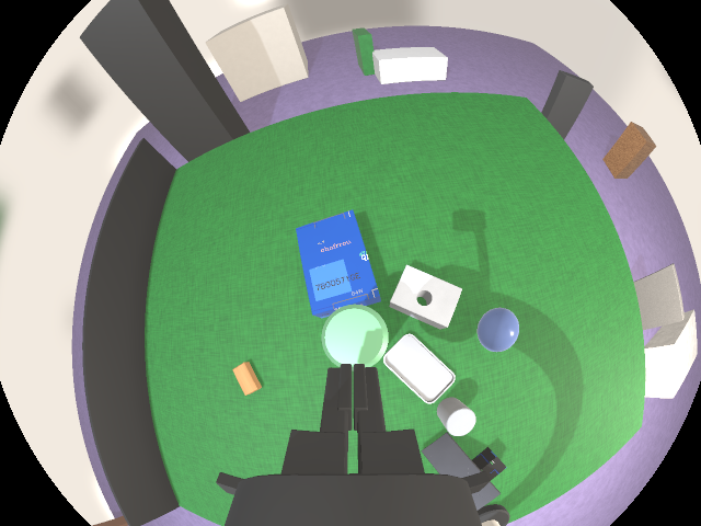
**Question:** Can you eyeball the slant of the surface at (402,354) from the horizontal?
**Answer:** 0°

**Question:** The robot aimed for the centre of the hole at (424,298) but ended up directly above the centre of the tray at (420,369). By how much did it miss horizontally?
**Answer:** 0.09 metres

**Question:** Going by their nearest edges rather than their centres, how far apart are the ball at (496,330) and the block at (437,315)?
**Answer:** 0.04 metres

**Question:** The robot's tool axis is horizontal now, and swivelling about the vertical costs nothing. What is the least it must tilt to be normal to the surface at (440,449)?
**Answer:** 63°

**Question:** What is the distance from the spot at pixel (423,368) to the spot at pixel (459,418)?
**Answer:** 0.09 metres

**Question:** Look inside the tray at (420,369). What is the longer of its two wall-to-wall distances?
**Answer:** 0.09 metres

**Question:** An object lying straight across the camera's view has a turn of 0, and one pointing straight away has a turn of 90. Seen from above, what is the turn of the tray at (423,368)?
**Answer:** 46°

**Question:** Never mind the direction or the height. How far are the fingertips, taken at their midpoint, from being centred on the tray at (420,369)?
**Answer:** 0.06 metres

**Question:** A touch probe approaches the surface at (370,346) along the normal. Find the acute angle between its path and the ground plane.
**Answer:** 90°

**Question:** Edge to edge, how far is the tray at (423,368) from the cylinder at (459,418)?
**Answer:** 0.01 metres

